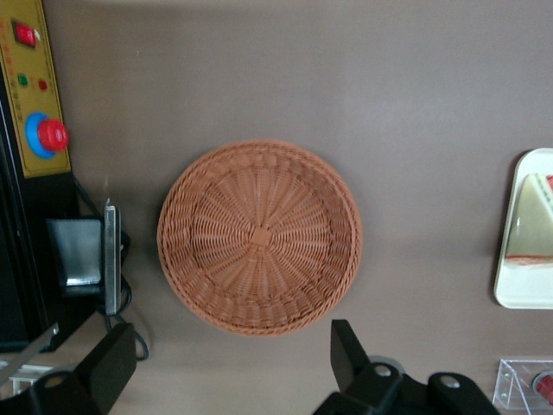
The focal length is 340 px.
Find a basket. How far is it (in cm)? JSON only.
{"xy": [259, 238], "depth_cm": 51.9}
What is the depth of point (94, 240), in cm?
45.9
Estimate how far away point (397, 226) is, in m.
0.537
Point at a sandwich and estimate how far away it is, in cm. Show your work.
Location: (531, 232)
Edge pixels: (529, 175), (529, 264)
Apparent size = 264 − 175 = 89 px
Actual size ≈ 14.8 cm
Distance from the camera = focal length × actual size / apparent size = 340 × 14.8 / 89 = 56.5 cm
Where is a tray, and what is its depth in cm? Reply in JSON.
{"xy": [519, 294], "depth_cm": 56.5}
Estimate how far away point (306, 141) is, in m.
0.504
